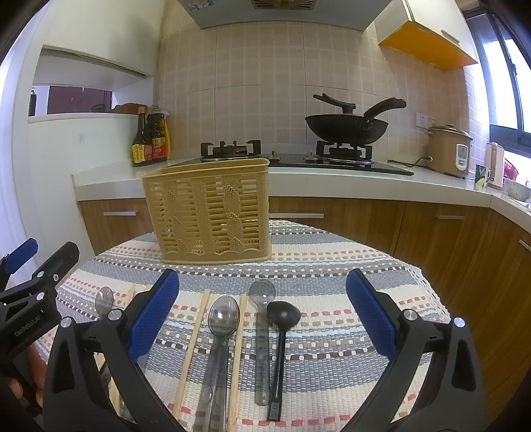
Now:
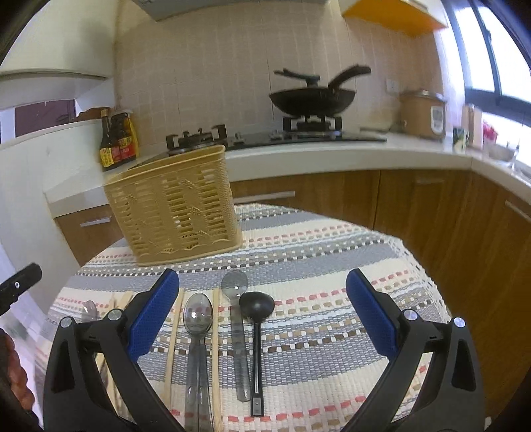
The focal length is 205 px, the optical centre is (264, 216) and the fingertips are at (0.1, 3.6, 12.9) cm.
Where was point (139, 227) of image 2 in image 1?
[171, 225]
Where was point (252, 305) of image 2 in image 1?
[279, 313]
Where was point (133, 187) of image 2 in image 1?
[174, 184]
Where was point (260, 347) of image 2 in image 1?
[284, 354]
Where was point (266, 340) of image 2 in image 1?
[289, 348]
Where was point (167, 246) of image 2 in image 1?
[196, 247]
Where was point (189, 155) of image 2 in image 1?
[234, 162]
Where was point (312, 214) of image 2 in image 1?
[339, 237]
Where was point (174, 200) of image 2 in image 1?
[213, 203]
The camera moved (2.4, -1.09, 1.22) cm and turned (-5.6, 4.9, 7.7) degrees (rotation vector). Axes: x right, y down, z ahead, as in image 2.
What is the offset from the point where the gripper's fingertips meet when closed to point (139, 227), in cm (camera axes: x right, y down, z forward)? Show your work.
Match in image 1: (171, 225)
Lens distortion: too large to triangulate
Depth by eye ≈ 25.8 cm
Right of the camera ≈ -18.4 cm
Down from the camera ≈ 1.7 cm
From the fingertips = (right, down, depth) - fingertips = (-18.4, 1.7, 25.8) - (0.1, 3.6, 12.9) = (-18.5, -1.9, 12.9) cm
Is that point where the fingertips would close? no
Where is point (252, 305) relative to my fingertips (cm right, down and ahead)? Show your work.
Match in image 1: (279, 313)
Lens distortion: too large to triangulate
Depth by eye ≈ 19.8 cm
Right of the camera ≈ -1.3 cm
Down from the camera ≈ 9.2 cm
From the fingertips = (right, down, depth) - fingertips = (-1.3, 9.2, 19.8) - (0.1, 3.6, 12.9) = (-1.4, 5.6, 6.9) cm
Is that point where the fingertips would close? no
